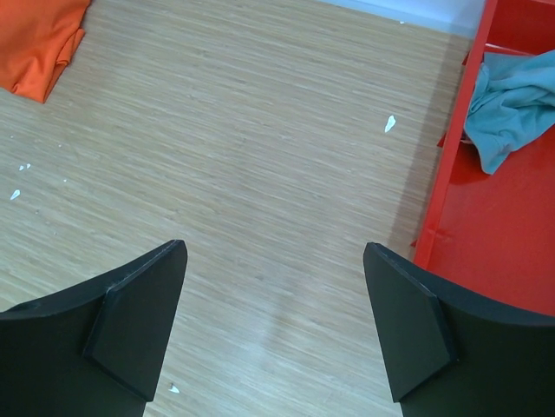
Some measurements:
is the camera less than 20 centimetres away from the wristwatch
I don't see the wristwatch anywhere in the frame.
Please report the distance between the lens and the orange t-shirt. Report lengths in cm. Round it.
About 52 centimetres from the camera.
